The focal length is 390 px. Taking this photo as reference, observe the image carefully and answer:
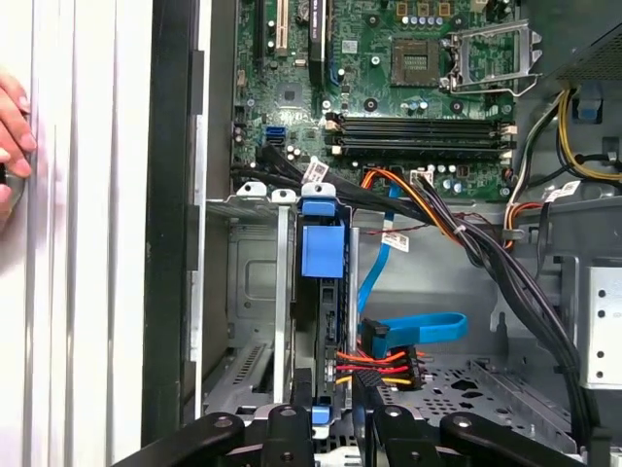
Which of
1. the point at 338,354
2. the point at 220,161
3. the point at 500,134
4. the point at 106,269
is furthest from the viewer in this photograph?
the point at 106,269

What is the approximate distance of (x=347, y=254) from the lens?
0.684 feet

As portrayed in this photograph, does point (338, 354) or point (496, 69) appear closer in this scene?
point (338, 354)

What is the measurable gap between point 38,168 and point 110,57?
0.418 feet

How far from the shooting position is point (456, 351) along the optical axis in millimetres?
356

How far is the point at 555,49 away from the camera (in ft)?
0.956

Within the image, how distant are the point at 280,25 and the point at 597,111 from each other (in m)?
0.294

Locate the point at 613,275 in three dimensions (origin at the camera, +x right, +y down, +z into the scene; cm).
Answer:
(15.2, 1.8, 19.0)

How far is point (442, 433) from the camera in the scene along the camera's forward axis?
0.108 meters

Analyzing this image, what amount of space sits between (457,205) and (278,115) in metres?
0.179

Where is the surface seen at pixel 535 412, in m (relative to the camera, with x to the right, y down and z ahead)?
(0.141, 0.108, 0.238)

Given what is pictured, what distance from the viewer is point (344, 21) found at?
13.46 inches

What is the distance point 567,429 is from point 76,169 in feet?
1.438

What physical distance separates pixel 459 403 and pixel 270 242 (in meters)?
0.200

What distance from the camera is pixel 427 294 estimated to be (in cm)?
35.6

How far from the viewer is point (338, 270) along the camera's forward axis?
199mm

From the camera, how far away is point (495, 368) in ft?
1.131

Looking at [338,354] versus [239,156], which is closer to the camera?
[338,354]

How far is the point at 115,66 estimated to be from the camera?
367 millimetres

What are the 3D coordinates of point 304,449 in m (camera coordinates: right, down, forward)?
(-0.001, 0.050, 0.091)

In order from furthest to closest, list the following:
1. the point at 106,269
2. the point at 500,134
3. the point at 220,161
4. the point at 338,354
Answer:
the point at 106,269, the point at 500,134, the point at 220,161, the point at 338,354

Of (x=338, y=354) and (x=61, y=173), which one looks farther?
(x=61, y=173)

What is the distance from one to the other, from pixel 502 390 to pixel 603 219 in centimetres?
13.7
